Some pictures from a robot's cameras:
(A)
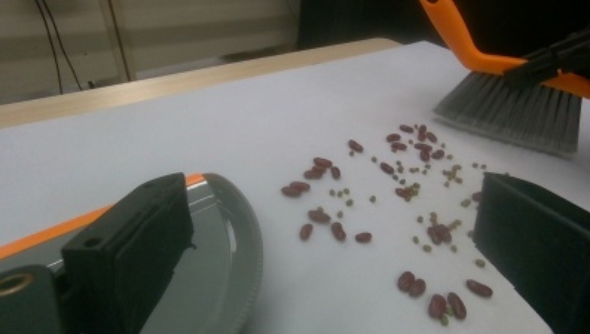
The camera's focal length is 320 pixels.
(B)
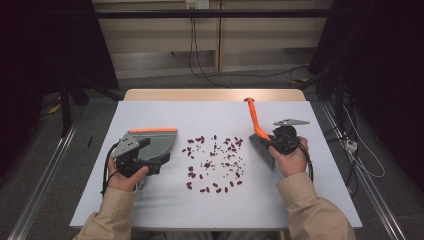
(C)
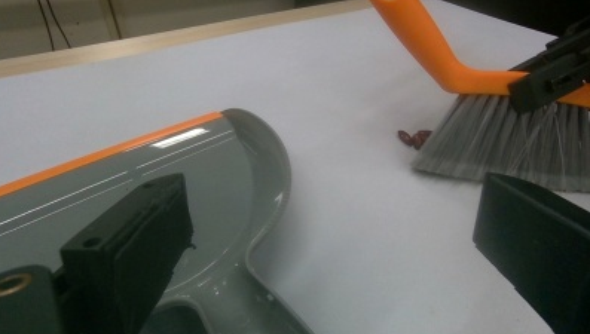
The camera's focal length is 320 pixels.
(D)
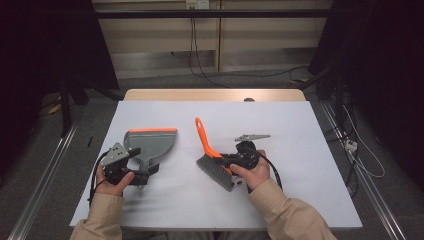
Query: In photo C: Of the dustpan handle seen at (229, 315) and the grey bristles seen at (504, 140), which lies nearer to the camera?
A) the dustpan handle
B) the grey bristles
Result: A
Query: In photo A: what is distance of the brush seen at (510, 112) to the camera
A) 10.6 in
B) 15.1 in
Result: B
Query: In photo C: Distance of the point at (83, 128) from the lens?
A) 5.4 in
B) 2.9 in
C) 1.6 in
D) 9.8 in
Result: D
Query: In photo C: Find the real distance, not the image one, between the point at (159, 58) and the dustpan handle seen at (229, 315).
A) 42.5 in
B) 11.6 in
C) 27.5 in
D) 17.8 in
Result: B
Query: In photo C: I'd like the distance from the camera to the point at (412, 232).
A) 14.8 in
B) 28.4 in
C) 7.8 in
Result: C
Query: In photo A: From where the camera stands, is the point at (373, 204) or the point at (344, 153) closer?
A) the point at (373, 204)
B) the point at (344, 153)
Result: A
